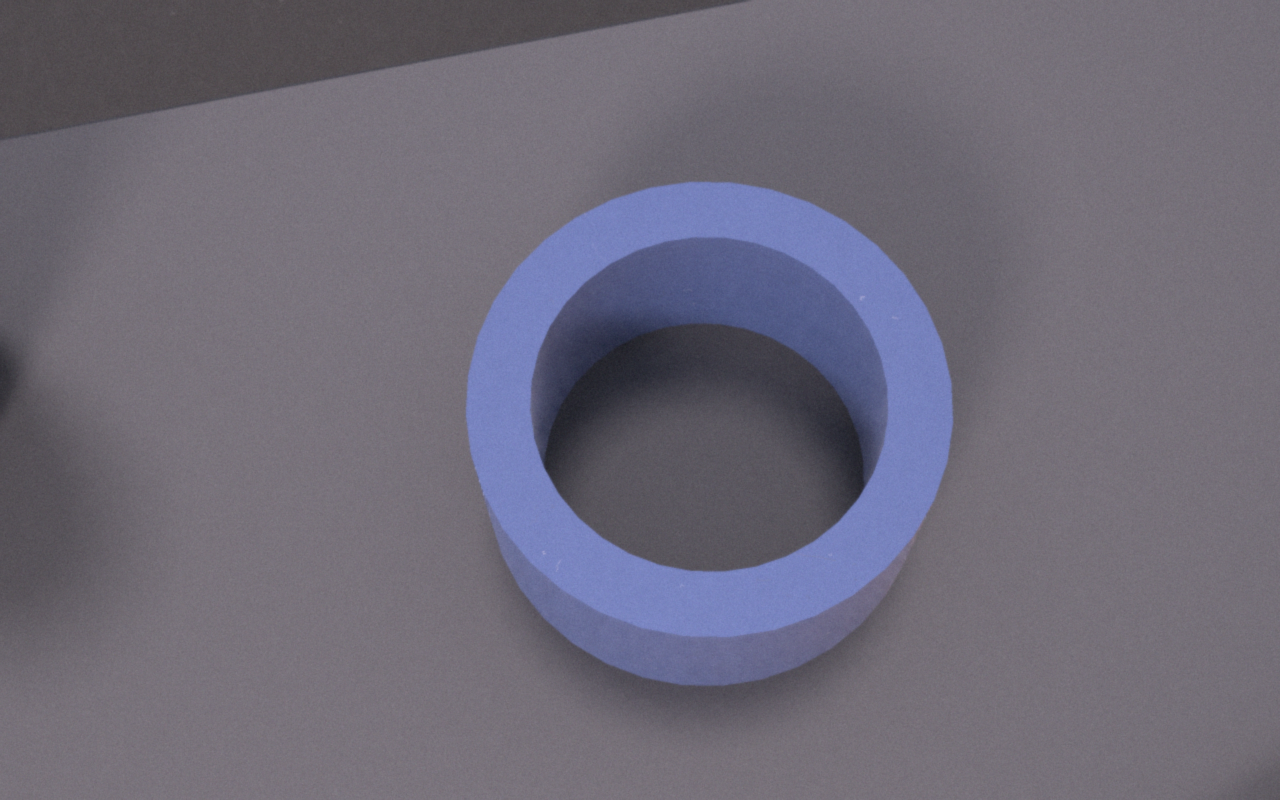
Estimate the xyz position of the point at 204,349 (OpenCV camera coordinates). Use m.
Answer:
(-0.106, -0.012, 0.437)

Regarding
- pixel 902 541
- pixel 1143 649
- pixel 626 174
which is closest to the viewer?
pixel 902 541

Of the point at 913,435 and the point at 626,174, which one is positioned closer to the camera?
the point at 913,435

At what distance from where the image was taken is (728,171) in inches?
17.82

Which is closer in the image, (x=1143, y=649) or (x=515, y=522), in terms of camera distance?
(x=515, y=522)

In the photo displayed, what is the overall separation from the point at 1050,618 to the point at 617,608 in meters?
0.110

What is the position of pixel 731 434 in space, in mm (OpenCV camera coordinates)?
(22, 8, 428)

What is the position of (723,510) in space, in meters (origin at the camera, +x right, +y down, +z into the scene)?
(0.020, 0.026, 0.421)

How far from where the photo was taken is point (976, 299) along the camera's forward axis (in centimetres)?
43.9

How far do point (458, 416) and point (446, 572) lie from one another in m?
0.039

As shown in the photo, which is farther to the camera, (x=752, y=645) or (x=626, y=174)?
(x=626, y=174)

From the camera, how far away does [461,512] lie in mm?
421

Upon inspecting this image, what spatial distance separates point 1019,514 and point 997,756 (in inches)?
2.25

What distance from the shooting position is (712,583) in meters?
0.365

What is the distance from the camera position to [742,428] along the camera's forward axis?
428 millimetres

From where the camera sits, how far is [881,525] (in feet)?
1.211

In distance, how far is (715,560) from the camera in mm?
417

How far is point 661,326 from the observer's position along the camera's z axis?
436 millimetres

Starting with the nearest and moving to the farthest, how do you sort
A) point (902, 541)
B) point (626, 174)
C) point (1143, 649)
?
point (902, 541)
point (1143, 649)
point (626, 174)

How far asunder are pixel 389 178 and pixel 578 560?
0.438ft

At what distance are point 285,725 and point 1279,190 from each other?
275 millimetres

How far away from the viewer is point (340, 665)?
409 millimetres

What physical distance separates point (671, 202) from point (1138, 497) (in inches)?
5.17
